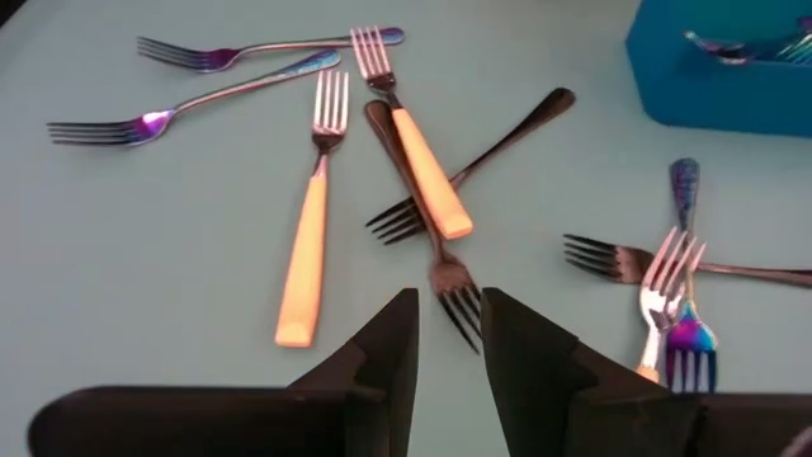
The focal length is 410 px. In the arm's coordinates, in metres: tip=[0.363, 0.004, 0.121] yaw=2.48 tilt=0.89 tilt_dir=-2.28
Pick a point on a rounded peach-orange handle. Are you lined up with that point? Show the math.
Rounded peach-orange handle: pixel (302, 284)
Spot straight below the gripper: (416, 390)
Error right in the image ≈ -0.065 m
Error up in the image ≈ 0.054 m
Image right, in the arm's axes = (cos(yaw), sin(yaw)) = (cos(2.48), sin(2.48)) = (-0.789, 0.614)
Image up, in the arm's axes = (-sin(yaw), cos(yaw)) = (-0.614, -0.789)
Move = error right × image right + error up × image up = -0.065 × (-0.789, 0.614) + 0.054 × (-0.614, -0.789) = (0.018, -0.083) m
New position = tip + move = (0.363, 0.004) + (0.018, -0.083) = (0.381, -0.079) m
Length of the move = √(0.018² + (-0.083)²) = 0.085 m
Lined up (within 0.02 m)? 0.085 ≥ 0.02, so no
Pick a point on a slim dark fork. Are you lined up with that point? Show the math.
Slim dark fork: pixel (401, 224)
Spot straight below the gripper: (416, 390)
Error right in the image ≈ -0.010 m
Error up in the image ≈ 0.100 m
Image right, in the arm's axes = (cos(yaw), sin(yaw)) = (cos(2.48), sin(2.48)) = (-0.789, 0.614)
Image up, in the arm's axes = (-sin(yaw), cos(yaw)) = (-0.614, -0.789)
Move = error right × image right + error up × image up = -0.010 × (-0.789, 0.614) + 0.100 × (-0.614, -0.789) = (-0.054, -0.085) m
New position = tip + move = (0.363, 0.004) + (-0.054, -0.085) = (0.309, -0.081) m
Length of the move = √((-0.054)² + (-0.085)²) = 0.101 m
Lined up (within 0.02 m)? 0.101 ≥ 0.02, so no
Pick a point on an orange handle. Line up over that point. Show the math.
Orange handle: pixel (449, 216)
Spot straight below the gripper: (416, 390)
Error right in the image ≈ 0.019 m
Error up in the image ≈ 0.097 m
Image right, in the arm's axes = (cos(yaw), sin(yaw)) = (cos(2.48), sin(2.48)) = (-0.789, 0.614)
Image up, in the arm's axes = (-sin(yaw), cos(yaw)) = (-0.614, -0.789)
Move = error right × image right + error up × image up = 0.019 × (-0.789, 0.614) + 0.097 × (-0.614, -0.789) = (-0.075, -0.065) m
New position = tip + move = (0.363, 0.004) + (-0.075, -0.065) = (0.288, -0.061) m
Length of the move = √((-0.075)² + (-0.065)²) = 0.099 m
Already lined up (within 0.02 m)? 0.099 ≥ 0.02, so no
